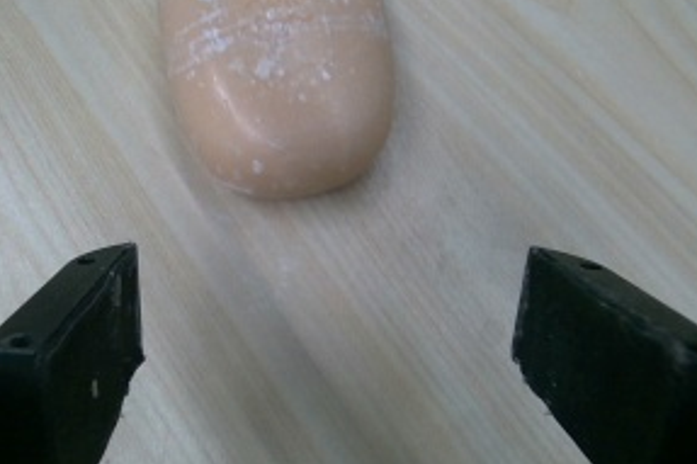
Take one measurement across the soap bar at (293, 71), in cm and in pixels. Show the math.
Physical size ≈ 5.5 cm
Edges: (168, 71), (392, 71)
Size in the image = 392 − 168 = 224 px
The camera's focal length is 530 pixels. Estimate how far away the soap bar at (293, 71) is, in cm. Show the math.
Distance from the camera = focal length × physical size / size in the image = 530 × 5.5 / 224 = 13.0 cm
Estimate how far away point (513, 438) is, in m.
0.130
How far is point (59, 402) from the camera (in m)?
0.065
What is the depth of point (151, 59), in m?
0.155
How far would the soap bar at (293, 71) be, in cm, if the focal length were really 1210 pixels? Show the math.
Distance from the camera = focal length × physical size / size in the image = 1210 × 5.5 / 224 = 29.7 cm
